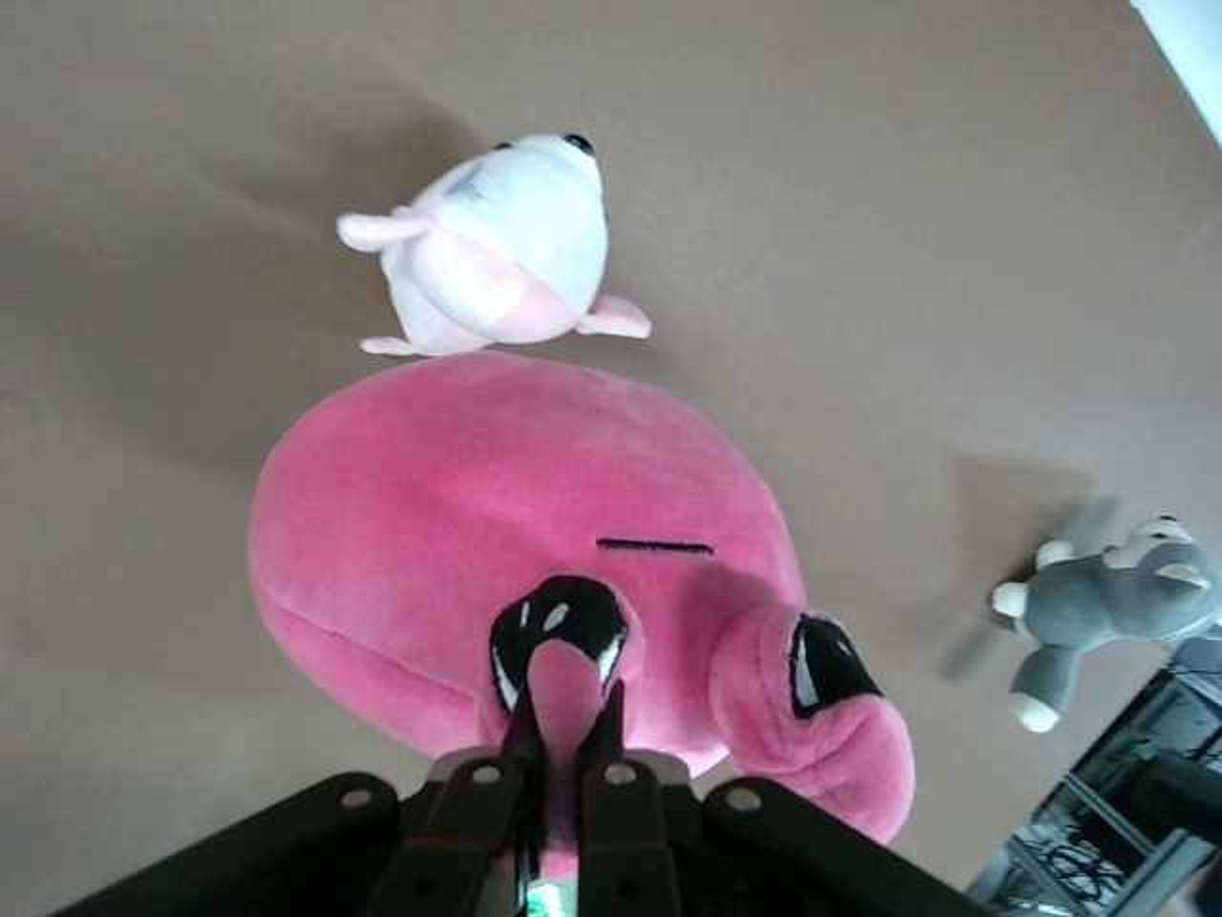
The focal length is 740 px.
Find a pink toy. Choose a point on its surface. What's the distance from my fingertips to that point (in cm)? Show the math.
Where the fingertips would meet: at (570, 746), depth ≈ 16.4 cm
Pink toy: at (482, 524), depth ≈ 19.6 cm
Ahead = object depth − fingertip depth = 19.6 − 16.4 = 3.2 cm
Right of the fingertips ≈ -2.5 cm
Down from the fingertips ≈ -4.7 cm
Total distance = √(ahead² + right² + down²) = √(3.2² + (-2.5)² + (-4.7)²) = 6.2 cm
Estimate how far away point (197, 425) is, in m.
0.49
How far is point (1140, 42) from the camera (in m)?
0.61
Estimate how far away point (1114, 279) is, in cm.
71.6
